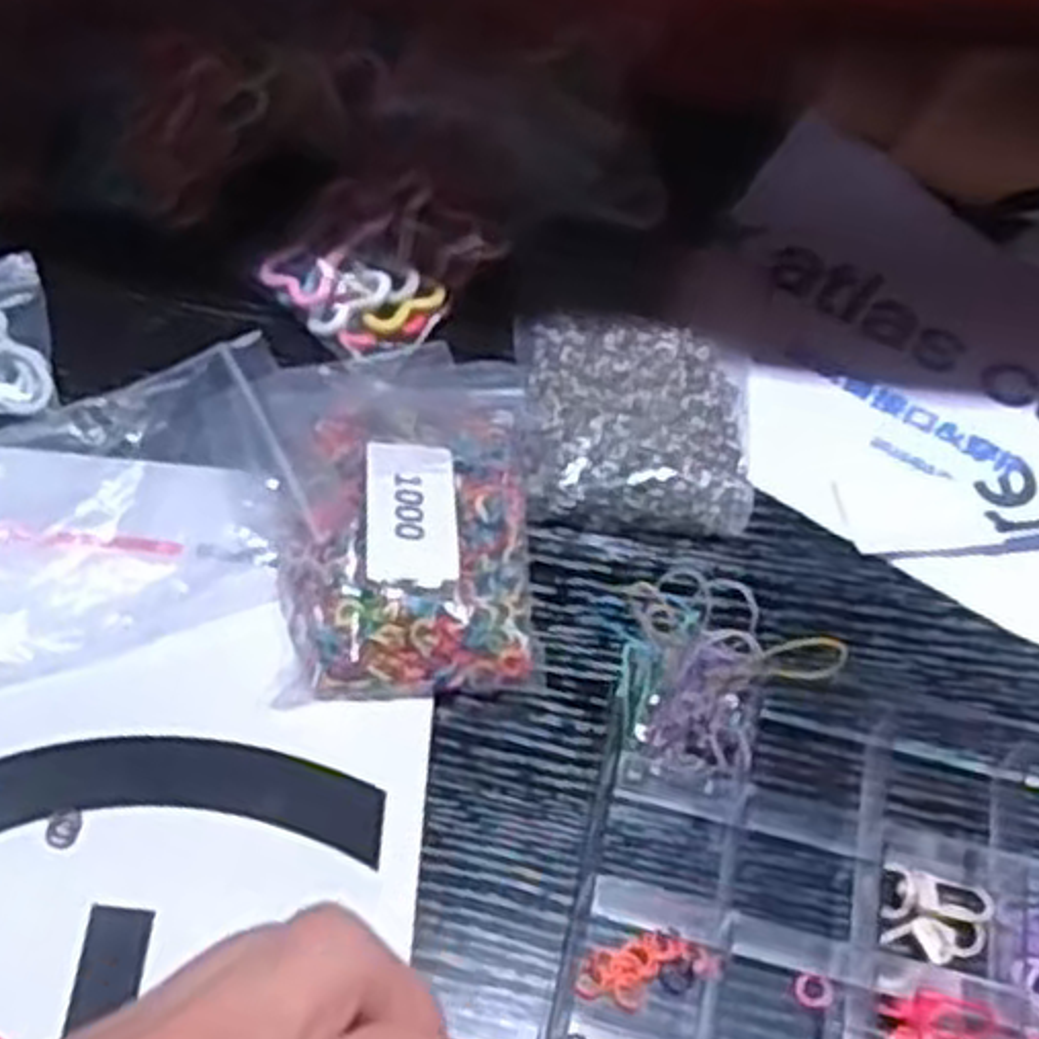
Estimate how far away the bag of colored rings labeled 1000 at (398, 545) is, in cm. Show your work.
Endpoints: (400, 352), (400, 698)
Real span ~ 9.9 cm
Apparent span = 698 - 352 = 346 px
Focal length ~ 1390 px
Depth = focal length * real span / apparent span = 1390 * 9.9 / 346 = 39.8 cm
